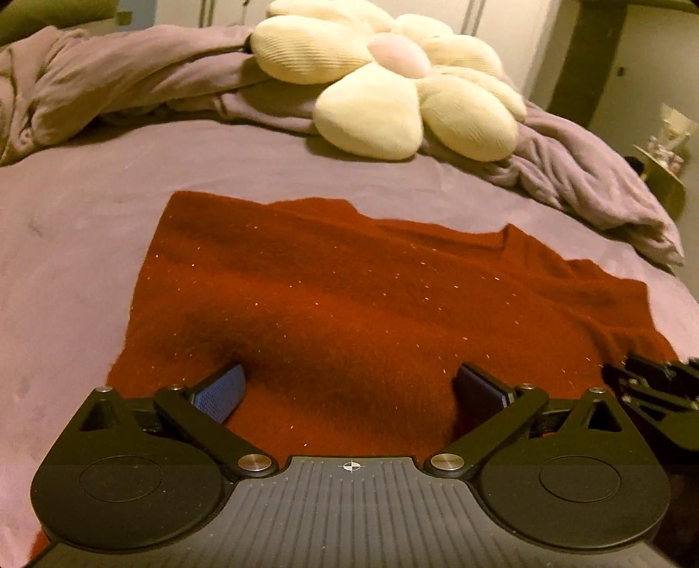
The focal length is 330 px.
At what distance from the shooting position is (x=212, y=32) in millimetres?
407

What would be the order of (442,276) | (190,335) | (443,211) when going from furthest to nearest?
1. (443,211)
2. (442,276)
3. (190,335)

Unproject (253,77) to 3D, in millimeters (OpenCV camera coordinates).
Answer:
(-155, -337, 426)

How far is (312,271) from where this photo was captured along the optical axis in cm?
18.1

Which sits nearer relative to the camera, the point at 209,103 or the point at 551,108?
the point at 209,103

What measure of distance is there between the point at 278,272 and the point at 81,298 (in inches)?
5.83

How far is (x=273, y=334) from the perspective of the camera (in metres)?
0.147

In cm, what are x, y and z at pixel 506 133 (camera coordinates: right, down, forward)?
(23.7, -23.6, 41.5)

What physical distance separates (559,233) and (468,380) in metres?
0.358

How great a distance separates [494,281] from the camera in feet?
0.660

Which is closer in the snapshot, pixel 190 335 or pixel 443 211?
pixel 190 335

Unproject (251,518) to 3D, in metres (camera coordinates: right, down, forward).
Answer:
(-0.017, 0.040, 0.045)

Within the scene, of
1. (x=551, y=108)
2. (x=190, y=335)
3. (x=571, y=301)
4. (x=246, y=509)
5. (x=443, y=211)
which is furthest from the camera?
(x=551, y=108)

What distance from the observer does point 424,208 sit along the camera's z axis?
1.099 ft

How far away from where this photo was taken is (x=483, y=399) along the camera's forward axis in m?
0.110

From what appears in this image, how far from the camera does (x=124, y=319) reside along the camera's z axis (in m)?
0.170

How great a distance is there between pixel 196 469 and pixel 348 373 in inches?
3.60

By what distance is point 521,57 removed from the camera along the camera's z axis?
1396 mm

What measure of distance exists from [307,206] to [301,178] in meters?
0.106

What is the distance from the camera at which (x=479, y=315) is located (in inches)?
7.16

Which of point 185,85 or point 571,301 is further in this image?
point 185,85

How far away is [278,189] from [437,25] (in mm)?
612

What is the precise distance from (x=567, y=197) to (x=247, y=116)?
514mm
